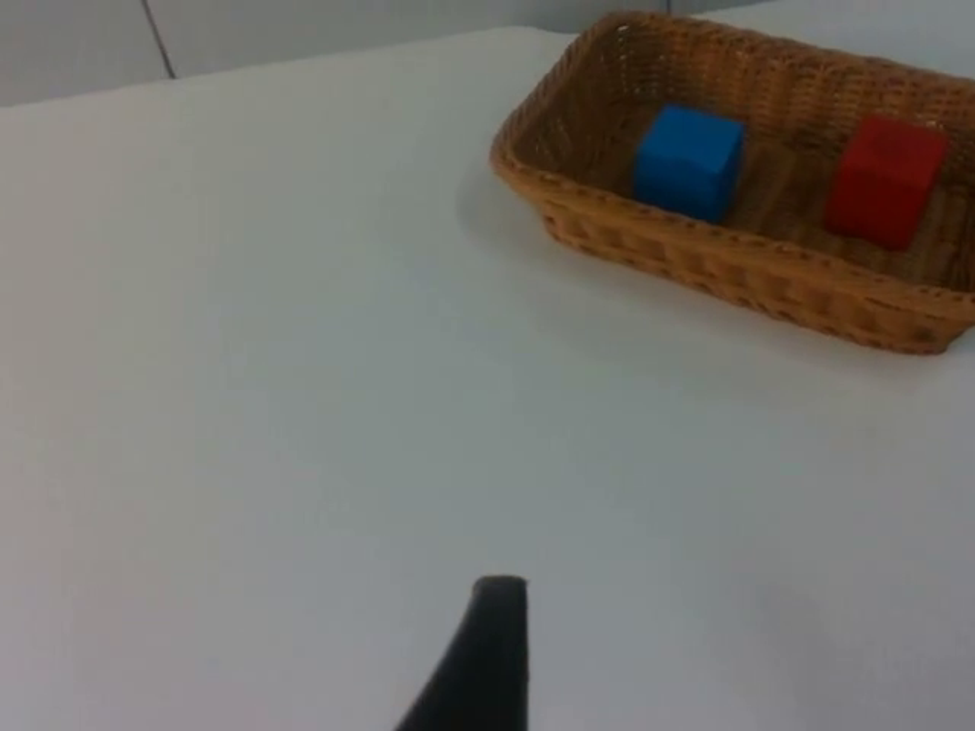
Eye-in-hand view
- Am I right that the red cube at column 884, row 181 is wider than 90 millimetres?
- No.
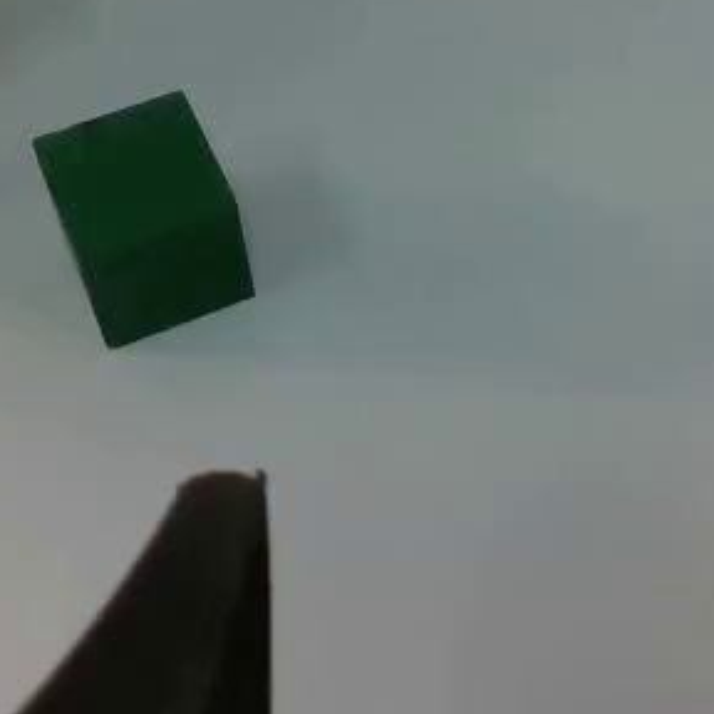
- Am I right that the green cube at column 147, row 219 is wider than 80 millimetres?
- No.
